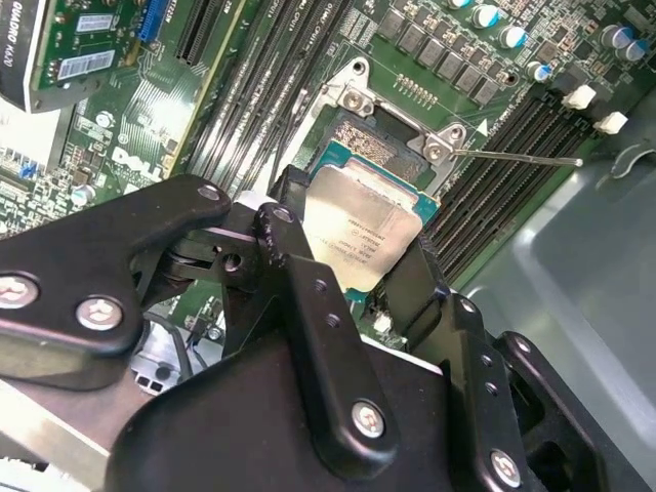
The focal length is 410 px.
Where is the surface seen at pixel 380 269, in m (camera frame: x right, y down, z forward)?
(0.021, 0.010, 0.157)

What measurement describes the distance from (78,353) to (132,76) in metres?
0.172

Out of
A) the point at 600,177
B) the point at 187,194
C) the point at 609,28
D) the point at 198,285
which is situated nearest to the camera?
the point at 187,194

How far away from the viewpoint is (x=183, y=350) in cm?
24.2

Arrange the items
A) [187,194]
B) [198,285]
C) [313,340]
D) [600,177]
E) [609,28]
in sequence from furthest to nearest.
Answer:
[198,285]
[600,177]
[609,28]
[187,194]
[313,340]

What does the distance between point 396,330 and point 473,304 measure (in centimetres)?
2.8

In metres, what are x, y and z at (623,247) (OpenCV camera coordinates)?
(0.124, 0.002, 0.168)

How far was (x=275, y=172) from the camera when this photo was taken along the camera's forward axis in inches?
8.23

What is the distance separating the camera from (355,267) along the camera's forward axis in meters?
0.156

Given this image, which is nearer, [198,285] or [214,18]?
[214,18]

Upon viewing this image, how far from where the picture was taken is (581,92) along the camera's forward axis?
0.171 meters

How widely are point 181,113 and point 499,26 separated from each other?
0.494 ft

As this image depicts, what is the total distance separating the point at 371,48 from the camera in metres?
0.181

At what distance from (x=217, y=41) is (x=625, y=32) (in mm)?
175

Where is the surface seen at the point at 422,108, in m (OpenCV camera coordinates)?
(0.046, -0.064, 0.193)

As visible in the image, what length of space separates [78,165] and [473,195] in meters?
0.208

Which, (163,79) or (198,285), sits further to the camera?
(198,285)

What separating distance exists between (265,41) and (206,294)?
5.91 inches

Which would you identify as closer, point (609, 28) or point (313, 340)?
point (313, 340)

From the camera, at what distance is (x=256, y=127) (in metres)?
0.197

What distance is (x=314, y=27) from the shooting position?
17.6cm

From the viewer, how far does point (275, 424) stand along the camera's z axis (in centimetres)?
6.3

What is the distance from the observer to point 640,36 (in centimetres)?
17.6
